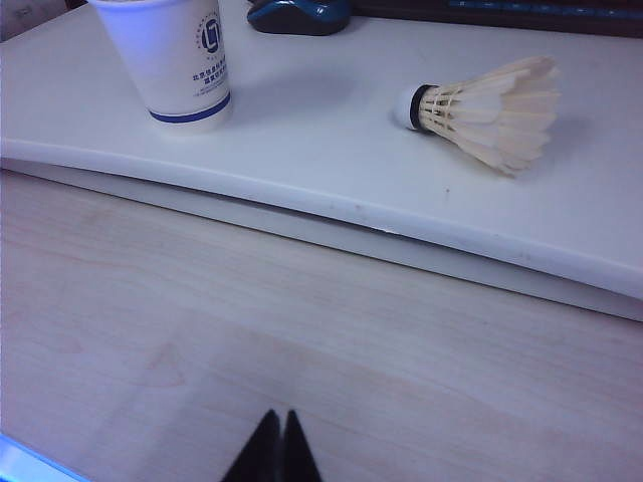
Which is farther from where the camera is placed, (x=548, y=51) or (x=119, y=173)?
(x=548, y=51)

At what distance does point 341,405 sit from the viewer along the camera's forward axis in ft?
0.752

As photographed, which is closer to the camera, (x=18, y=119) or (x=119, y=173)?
(x=119, y=173)

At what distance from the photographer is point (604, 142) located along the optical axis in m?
0.262

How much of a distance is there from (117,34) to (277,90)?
0.390ft

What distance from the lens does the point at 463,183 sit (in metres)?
0.248

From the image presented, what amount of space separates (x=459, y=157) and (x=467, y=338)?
10.3 cm

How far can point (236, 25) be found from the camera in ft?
1.468

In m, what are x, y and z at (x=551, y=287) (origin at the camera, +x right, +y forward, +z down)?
(0.111, 0.228, 0.024)

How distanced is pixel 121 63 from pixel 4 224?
0.166 meters

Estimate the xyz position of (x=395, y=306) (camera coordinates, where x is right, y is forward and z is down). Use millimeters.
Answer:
(40, 270, 40)

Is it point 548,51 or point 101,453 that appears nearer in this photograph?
point 101,453

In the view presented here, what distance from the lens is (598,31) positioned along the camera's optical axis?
35.6cm

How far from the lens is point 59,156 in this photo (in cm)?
30.7

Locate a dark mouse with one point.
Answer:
(300, 13)

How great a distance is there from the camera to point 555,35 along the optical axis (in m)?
0.369

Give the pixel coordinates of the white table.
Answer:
(333, 152)

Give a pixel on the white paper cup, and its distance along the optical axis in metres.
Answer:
(175, 61), 0.262 metres

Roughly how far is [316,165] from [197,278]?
10.7 centimetres

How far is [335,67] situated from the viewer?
0.360 m

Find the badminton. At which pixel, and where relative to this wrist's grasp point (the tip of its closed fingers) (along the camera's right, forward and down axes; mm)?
[487, 110], offset (90, 135, -102)
